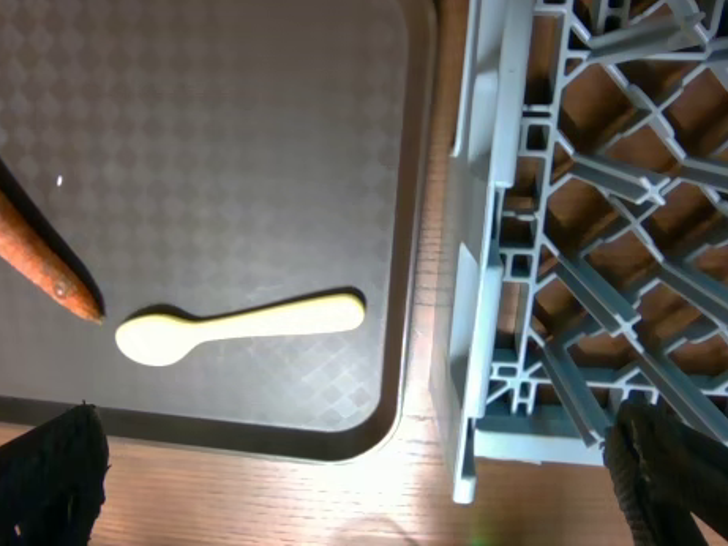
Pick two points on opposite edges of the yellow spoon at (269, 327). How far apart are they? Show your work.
Actual size: about 15.9 cm
Edges: (117, 344), (364, 317)
Apparent size = sqrt((364 - 117)^2 + (344 - 317)^2) = 248 px
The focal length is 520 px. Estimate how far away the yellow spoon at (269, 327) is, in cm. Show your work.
Distance from the camera = focal length * actual size / apparent size = 520 * 15.9 / 248 = 33.3 cm
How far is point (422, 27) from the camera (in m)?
0.256
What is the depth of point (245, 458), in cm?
34.8
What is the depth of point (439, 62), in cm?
26.0
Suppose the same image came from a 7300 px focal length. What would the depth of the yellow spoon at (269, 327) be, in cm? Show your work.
Distance from the camera = focal length * actual size / apparent size = 7300 * 15.9 / 248 = 468.0 cm
